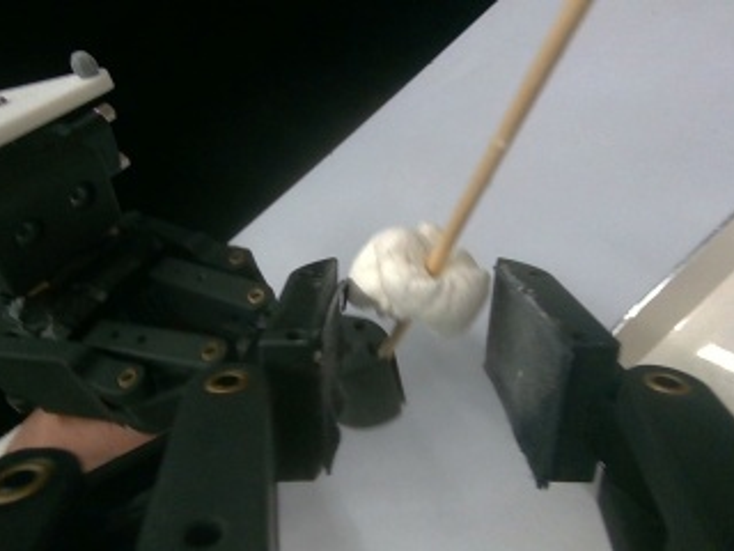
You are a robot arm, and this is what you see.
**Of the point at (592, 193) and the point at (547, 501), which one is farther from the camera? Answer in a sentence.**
When the point at (547, 501) and the point at (592, 193) are compared by camera distance, the farther is the point at (592, 193).

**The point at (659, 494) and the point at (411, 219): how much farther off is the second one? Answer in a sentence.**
Subtracting the depth of the point at (659, 494) from that of the point at (411, 219) gives 11.0 inches.

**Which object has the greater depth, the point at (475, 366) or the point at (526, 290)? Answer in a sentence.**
Depth comparison of the point at (475, 366) and the point at (526, 290): the farther is the point at (475, 366).

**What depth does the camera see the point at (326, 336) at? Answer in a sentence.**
The distance between the lens and the point at (326, 336) is 3.1 inches.

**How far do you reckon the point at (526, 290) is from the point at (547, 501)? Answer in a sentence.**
Measured in 3D, the distance from the point at (526, 290) to the point at (547, 501) is 5.2 inches.

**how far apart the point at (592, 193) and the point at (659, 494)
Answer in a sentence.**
The direct distance between the point at (592, 193) and the point at (659, 494) works out to 9.3 inches.

